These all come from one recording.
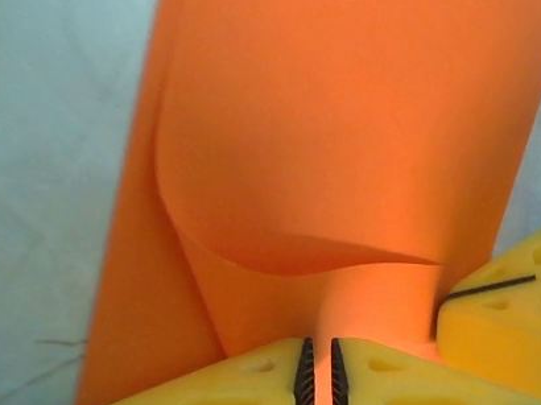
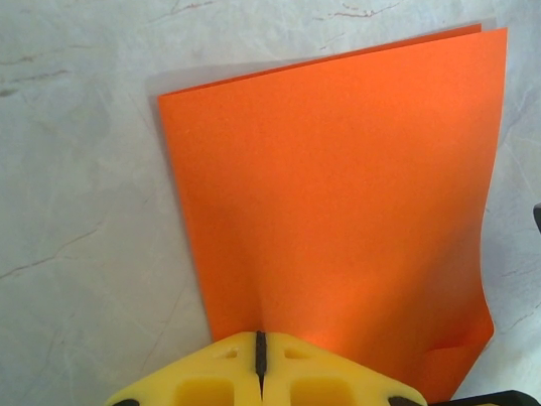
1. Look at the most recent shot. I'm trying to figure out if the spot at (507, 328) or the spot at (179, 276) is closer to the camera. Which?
the spot at (179, 276)
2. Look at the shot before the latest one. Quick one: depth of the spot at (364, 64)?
8.5 centimetres
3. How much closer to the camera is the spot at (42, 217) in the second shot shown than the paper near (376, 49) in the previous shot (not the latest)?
2.2 centimetres
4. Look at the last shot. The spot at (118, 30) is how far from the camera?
6.3 centimetres
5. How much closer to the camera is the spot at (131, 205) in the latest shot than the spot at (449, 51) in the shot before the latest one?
2.6 centimetres
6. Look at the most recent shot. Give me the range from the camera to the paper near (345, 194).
9.4 centimetres
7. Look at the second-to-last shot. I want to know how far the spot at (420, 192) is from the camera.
10.4 centimetres
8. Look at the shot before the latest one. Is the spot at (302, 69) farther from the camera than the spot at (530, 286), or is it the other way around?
the spot at (530, 286)
